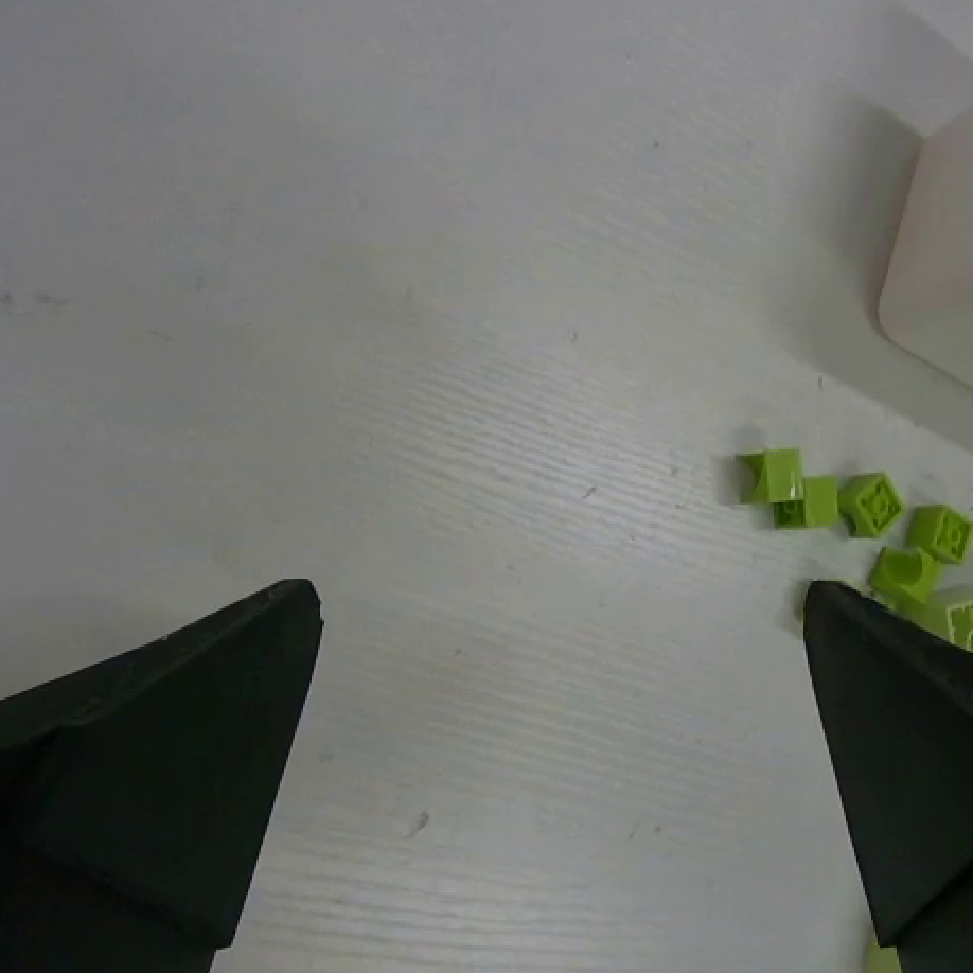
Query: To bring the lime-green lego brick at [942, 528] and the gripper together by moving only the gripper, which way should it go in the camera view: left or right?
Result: right
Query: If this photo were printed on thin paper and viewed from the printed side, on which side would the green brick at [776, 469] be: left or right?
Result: right
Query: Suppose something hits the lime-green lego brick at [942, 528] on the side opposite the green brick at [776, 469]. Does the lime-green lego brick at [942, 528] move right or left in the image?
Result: left
